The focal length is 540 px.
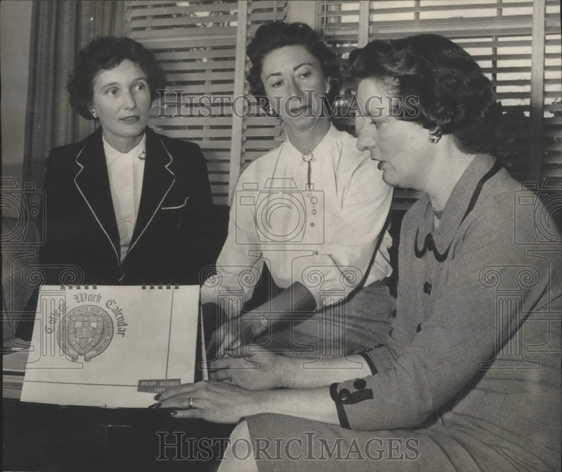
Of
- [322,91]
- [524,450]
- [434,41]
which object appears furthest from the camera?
[322,91]

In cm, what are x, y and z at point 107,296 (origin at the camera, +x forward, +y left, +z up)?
(125, 40, -14)

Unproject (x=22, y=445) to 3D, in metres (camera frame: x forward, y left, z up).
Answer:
(1.24, 0.60, -0.48)

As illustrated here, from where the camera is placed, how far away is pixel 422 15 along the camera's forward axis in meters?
1.27

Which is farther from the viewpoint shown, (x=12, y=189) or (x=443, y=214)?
(x=12, y=189)

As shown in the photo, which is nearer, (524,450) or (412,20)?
(524,450)

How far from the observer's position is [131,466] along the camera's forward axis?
3.76 ft

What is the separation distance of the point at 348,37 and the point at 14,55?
0.84 m

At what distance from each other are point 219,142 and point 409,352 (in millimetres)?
702

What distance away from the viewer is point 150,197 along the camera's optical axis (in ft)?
4.31

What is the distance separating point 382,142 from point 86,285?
758 millimetres

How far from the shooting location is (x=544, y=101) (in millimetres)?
1241

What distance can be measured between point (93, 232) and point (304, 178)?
534mm

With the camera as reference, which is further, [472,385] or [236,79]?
[236,79]

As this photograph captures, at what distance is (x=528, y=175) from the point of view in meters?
1.24

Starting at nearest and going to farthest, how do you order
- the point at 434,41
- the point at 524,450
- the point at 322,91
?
the point at 524,450 < the point at 434,41 < the point at 322,91

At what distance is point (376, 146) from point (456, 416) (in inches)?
22.3

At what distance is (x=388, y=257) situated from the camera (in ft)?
4.18

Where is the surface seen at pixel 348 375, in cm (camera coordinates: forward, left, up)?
(114, -14, -30)

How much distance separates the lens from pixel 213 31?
134cm

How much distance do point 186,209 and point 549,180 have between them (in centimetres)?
85

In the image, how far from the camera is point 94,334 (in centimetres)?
123

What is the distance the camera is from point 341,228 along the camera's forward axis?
50.1 inches
